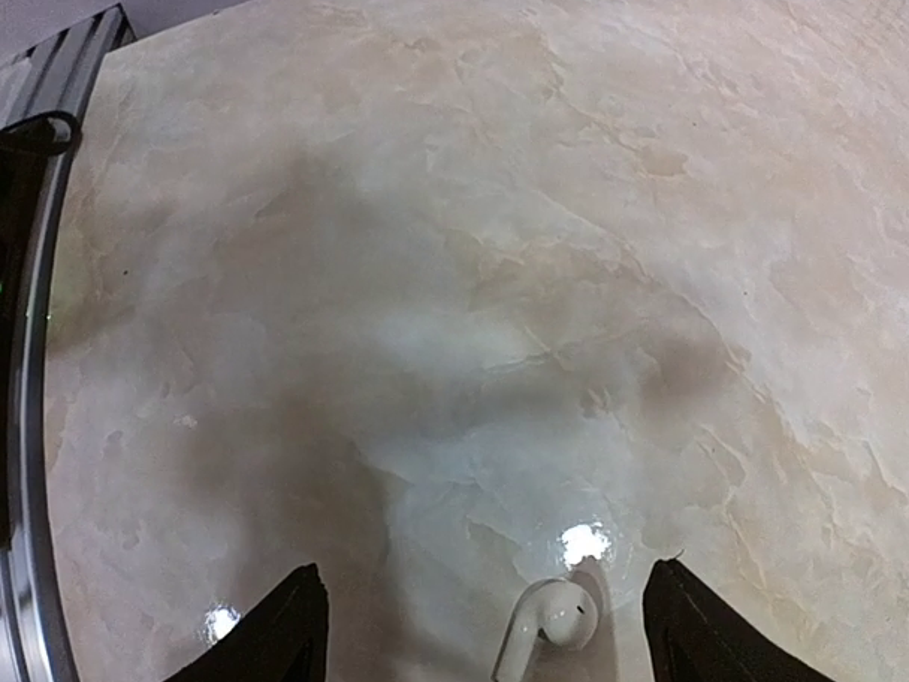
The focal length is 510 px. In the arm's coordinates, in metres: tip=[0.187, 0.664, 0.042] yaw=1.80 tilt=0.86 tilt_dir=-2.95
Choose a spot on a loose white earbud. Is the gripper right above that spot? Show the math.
Loose white earbud: at (546, 621)
Spot straight below the gripper: (482, 585)
Gap right in the image ≈ 0.015 m
Gap up in the image ≈ -0.009 m
Image right, in the arm's axes = (cos(yaw), sin(yaw)) = (cos(1.80), sin(1.80)) = (-0.227, 0.974)
Image up, in the arm's axes = (-sin(yaw), cos(yaw)) = (-0.974, -0.227)
Move = gap right · image right + gap up · image up = 0.015 · (-0.227, 0.974) + (-0.009) · (-0.974, -0.227) = (0.005, 0.017) m
Goal = tip + move = (0.187, 0.664) + (0.005, 0.017) = (0.192, 0.681) m
Length of the move = √(0.005² + 0.017²) = 0.018 m
Lined up (within 0.02 m)? 0.018 < 0.02, so yes
